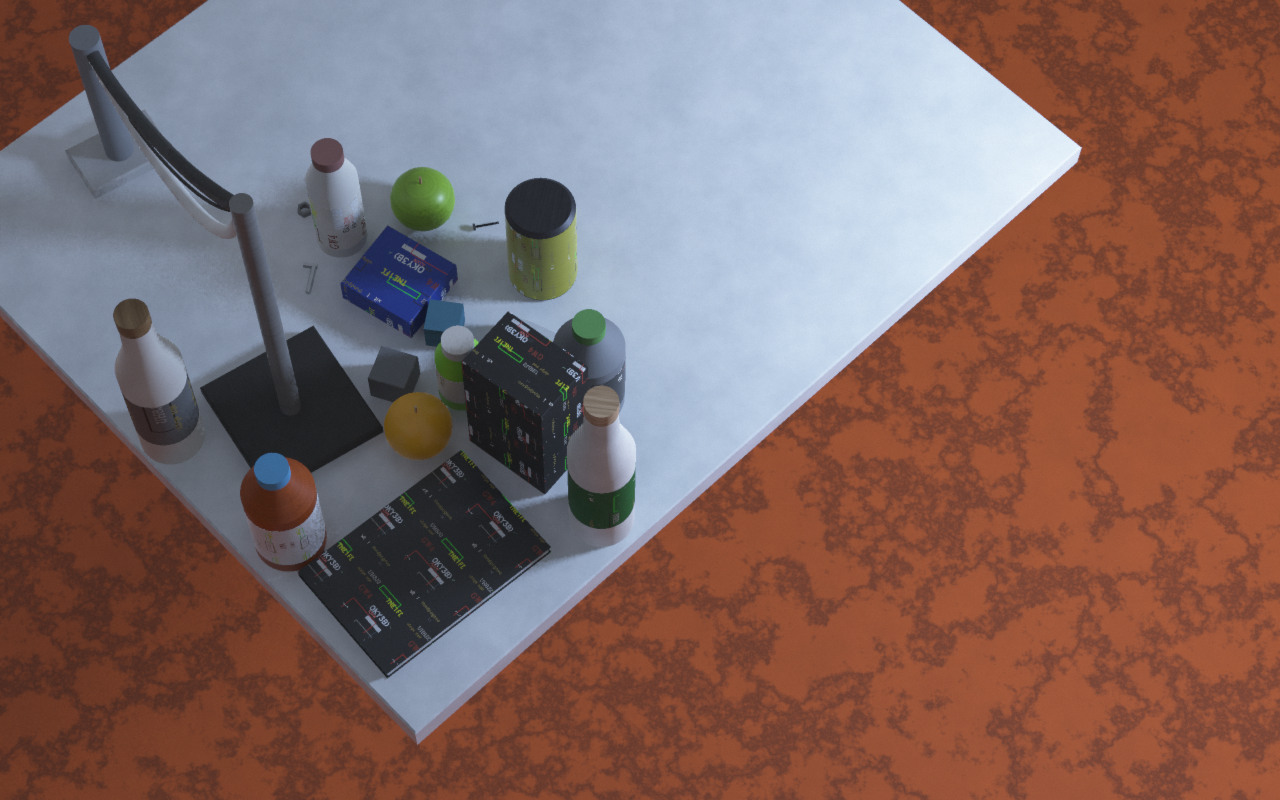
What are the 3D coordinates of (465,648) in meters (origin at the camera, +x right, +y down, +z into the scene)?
(-0.155, 0.221, 2.227)

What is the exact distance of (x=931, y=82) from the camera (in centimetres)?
251.2

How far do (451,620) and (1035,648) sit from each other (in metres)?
1.020

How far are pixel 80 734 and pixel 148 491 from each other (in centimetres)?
32.1

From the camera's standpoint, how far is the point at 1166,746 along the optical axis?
9.700ft

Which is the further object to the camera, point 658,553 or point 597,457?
point 658,553

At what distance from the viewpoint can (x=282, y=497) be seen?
215.6 cm

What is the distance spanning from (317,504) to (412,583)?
116mm

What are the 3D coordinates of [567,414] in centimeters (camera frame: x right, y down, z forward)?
(-6.4, 1.3, 221.3)

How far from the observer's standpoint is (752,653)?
3.004m

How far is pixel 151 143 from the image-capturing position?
2.208m

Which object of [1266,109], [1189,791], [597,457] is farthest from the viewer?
[1266,109]

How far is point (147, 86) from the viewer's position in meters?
2.498

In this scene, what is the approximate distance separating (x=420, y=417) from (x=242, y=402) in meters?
0.178

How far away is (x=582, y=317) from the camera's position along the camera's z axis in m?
2.224

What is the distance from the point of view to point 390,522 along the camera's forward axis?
2270 millimetres

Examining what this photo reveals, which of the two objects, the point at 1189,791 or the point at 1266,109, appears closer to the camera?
the point at 1189,791
